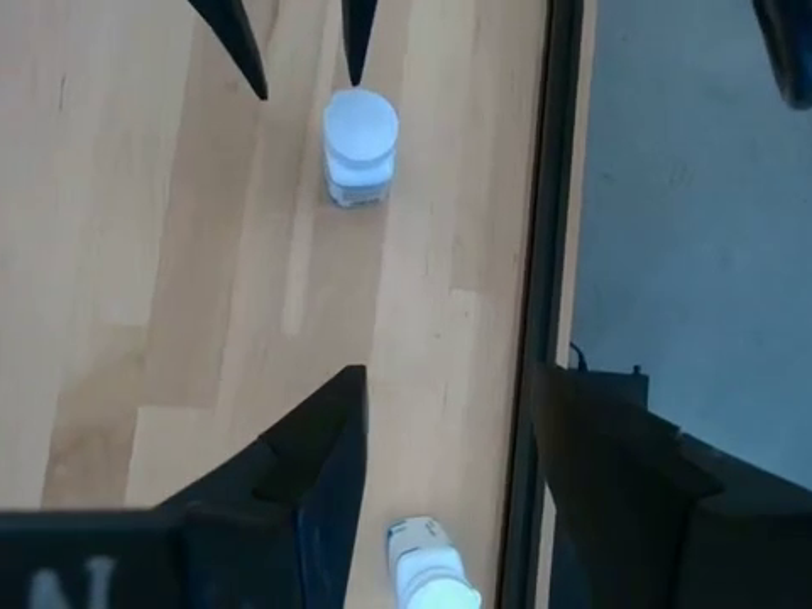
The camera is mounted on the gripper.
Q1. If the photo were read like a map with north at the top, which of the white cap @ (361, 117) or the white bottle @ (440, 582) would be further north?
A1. the white cap

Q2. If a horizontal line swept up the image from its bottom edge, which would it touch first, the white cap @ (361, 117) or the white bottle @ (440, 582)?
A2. the white bottle

